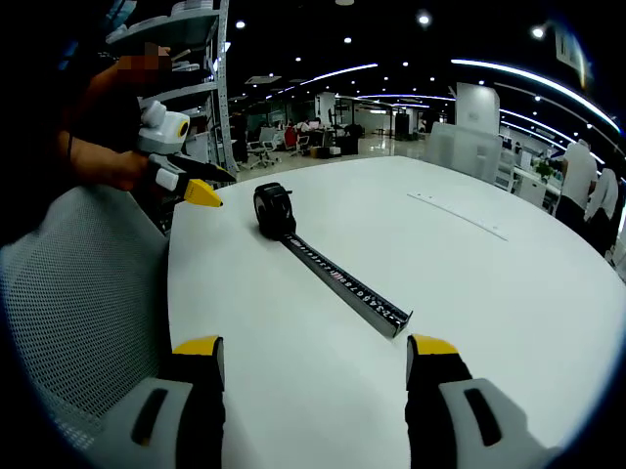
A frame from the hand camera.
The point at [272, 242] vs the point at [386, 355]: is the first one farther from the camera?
Yes
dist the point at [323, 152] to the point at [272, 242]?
Approx. 4489 mm
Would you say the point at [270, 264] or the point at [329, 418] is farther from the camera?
The point at [270, 264]
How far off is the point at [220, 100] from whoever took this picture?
Approx. 799 mm
